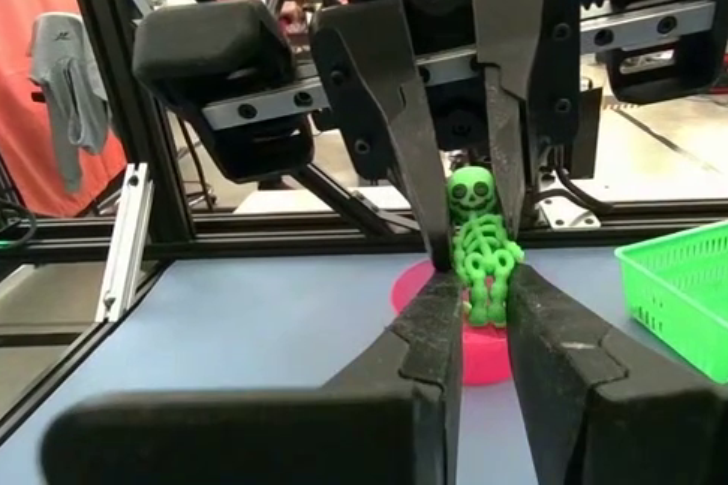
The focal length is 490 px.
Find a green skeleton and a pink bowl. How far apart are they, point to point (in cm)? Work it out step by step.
Green skeleton: at (487, 253), depth ≈ 10.3 cm
Pink bowl: at (498, 371), depth ≈ 32.4 cm
Difference across the image ≈ 10.3 cm
Depth difference = 32.4 - 10.3 = 22.1 cm
Total distance = √(difference across the image² + depth difference²) = √(10.3² + 22.1²) = 24.4 cm
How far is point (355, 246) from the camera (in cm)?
51.0
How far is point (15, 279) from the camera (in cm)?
213.0
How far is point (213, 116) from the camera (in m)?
0.17
